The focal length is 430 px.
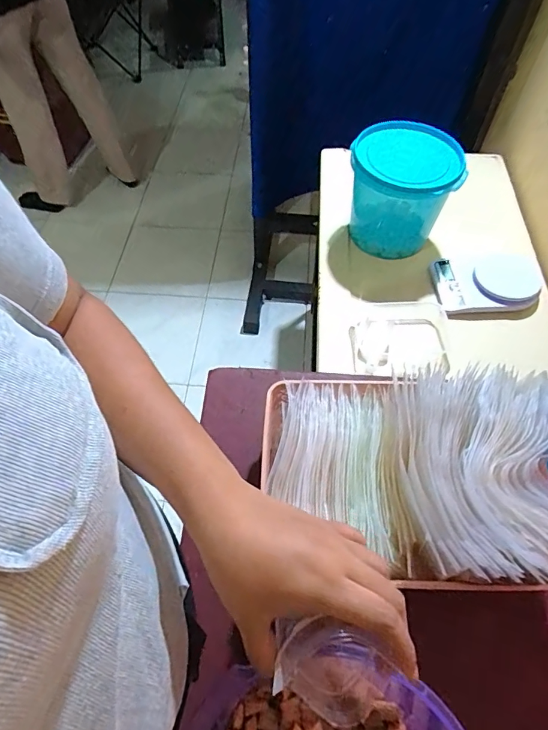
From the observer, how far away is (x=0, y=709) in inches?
5.04

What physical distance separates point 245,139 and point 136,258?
0.875 metres

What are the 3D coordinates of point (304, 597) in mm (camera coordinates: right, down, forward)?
(17, 133, 244)

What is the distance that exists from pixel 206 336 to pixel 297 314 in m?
0.365

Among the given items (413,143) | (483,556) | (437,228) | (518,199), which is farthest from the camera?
(437,228)

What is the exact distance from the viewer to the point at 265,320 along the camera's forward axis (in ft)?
5.375

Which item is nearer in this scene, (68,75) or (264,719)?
(264,719)

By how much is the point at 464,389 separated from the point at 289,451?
20.5 centimetres

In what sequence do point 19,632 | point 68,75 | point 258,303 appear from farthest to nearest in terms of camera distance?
point 68,75 > point 258,303 > point 19,632

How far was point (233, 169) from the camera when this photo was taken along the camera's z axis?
2.320m

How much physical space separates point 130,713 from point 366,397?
0.371 metres

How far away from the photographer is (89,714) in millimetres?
189

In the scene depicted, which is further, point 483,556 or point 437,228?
point 437,228

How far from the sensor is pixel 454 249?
51.84 inches

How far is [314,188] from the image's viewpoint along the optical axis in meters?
1.367

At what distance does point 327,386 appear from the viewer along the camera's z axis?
0.524m

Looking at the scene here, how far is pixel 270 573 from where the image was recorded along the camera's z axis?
249 mm

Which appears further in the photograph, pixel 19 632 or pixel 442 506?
pixel 442 506

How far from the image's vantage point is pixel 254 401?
2.037ft

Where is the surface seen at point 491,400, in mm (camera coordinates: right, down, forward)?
(231, 38, 453)

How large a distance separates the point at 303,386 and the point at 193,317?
1.250 meters

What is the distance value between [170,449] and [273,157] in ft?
4.552

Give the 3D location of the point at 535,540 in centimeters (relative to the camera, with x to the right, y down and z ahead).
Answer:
(23.4, 15.7, 38.2)
